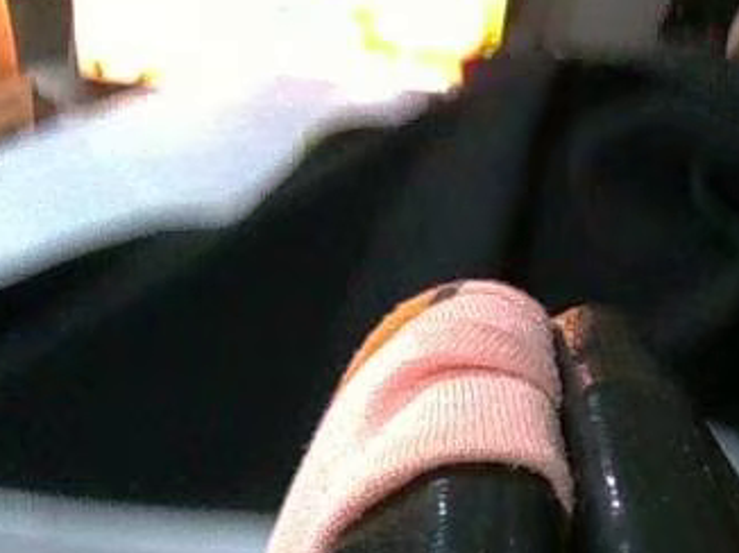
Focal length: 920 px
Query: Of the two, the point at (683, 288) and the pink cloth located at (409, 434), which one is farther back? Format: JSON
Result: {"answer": "point at (683, 288)"}
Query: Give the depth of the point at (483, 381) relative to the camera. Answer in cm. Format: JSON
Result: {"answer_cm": 7.3}
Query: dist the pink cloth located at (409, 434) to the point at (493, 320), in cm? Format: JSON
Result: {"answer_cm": 2.0}
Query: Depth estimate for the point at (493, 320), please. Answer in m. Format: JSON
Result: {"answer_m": 0.084}
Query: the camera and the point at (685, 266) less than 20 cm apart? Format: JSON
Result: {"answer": false}
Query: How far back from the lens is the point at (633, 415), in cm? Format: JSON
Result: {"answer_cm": 7.0}
